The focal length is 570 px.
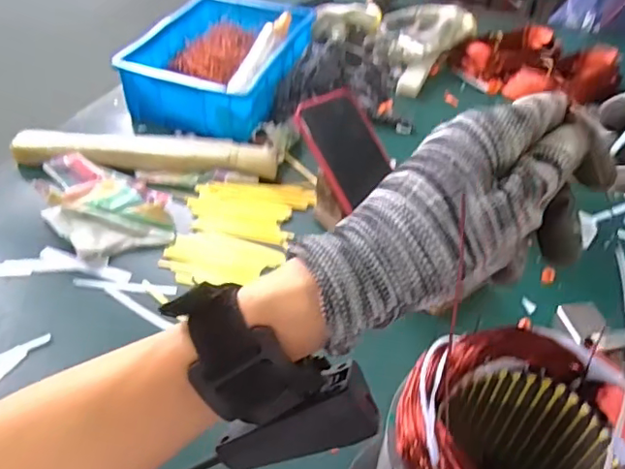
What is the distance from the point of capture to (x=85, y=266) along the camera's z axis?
61.7 cm

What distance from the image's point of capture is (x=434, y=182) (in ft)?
0.703

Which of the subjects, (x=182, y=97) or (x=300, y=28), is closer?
(x=182, y=97)

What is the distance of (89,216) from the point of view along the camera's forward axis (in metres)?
0.638

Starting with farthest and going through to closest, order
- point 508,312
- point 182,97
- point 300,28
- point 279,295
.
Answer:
point 300,28 → point 182,97 → point 508,312 → point 279,295

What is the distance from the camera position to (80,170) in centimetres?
68.6

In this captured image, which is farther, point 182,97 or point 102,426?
point 182,97

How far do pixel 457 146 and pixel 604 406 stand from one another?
21.1 centimetres

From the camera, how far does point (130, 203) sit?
2.148ft

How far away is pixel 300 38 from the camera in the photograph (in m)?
0.897

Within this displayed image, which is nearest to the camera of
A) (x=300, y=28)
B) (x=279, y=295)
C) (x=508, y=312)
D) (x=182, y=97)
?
(x=279, y=295)

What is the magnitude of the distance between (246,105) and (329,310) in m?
0.612

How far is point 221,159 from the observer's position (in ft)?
2.348

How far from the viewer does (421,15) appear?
3.216ft

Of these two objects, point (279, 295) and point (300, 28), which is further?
point (300, 28)

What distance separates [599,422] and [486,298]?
0.907 feet

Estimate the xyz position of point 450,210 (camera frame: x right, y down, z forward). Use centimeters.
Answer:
(4.9, -0.8, 20.8)

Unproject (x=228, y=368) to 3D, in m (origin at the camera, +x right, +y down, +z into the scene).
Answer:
(-0.031, 0.049, 0.205)

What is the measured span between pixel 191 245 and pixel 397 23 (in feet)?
1.868

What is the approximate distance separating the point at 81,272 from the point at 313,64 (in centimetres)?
43.3

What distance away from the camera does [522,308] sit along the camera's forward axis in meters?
0.598

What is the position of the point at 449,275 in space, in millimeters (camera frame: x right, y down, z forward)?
(49, 16, 207)

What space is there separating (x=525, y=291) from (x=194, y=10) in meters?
0.693
